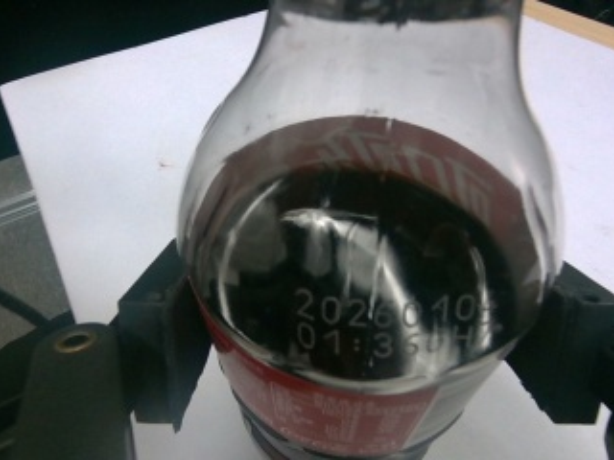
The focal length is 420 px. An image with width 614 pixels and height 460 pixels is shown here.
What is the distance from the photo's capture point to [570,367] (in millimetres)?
75

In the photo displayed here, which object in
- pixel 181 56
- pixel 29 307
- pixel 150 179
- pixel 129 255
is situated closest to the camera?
pixel 129 255

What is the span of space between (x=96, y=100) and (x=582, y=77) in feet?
1.356

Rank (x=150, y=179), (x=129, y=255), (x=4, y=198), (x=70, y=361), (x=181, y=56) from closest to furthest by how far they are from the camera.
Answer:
(x=70, y=361)
(x=129, y=255)
(x=150, y=179)
(x=181, y=56)
(x=4, y=198)

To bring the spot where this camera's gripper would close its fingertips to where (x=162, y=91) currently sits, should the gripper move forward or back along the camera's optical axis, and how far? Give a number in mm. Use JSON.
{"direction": "forward", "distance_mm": 241}

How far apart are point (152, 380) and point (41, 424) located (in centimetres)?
2.3

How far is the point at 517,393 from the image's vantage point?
18.5 centimetres

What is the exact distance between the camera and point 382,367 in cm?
6.3

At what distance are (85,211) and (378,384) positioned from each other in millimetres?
256

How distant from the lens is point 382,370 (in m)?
0.064

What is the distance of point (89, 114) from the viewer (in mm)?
336

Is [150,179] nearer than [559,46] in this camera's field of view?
Yes

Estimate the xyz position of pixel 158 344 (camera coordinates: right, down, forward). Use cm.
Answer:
(-2.6, 2.0, 7.2)

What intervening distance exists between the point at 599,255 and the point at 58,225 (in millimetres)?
321

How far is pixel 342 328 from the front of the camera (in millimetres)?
63

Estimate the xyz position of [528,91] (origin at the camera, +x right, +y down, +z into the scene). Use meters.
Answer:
(0.185, -0.116, 0.344)

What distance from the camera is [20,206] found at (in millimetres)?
1116

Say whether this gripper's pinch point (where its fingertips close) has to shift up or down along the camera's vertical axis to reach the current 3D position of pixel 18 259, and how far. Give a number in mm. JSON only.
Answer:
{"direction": "down", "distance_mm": 65}

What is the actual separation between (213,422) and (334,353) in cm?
14.3

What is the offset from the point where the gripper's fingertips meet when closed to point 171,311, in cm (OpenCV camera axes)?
(-3.3, 0.8, -3.9)

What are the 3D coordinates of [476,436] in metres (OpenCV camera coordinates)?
(0.072, 0.087, 0.174)

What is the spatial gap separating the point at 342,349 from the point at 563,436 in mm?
164

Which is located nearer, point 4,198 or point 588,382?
point 588,382

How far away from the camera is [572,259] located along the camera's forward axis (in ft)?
0.757

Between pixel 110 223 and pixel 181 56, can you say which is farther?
pixel 181 56

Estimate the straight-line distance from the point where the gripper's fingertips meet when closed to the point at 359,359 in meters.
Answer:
0.051

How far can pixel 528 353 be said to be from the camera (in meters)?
0.086
